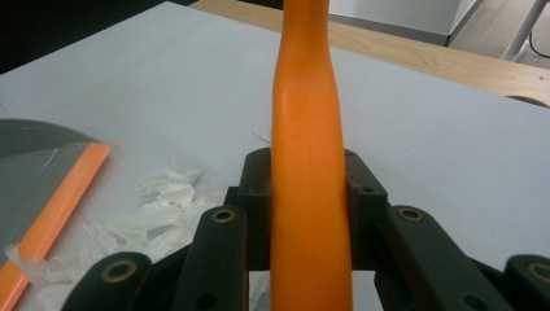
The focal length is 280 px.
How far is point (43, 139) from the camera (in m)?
0.242
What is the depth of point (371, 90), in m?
0.277
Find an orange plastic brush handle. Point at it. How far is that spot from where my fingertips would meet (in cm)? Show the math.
Where the fingertips would meet: at (296, 171), depth: about 11.2 cm
Orange plastic brush handle: at (310, 263), depth: about 7.4 cm
Forward = object depth - fingertip depth = 7.4 - 11.2 = -3.8 cm
Right of the fingertips: about 0.1 cm
Down from the fingertips: about 2.2 cm
Straight-line distance = sqrt(forward^2 + right^2 + down^2) = sqrt((-3.8)^2 + 0.1^2 + 2.2^2) = 4.4 cm
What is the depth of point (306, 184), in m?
0.082
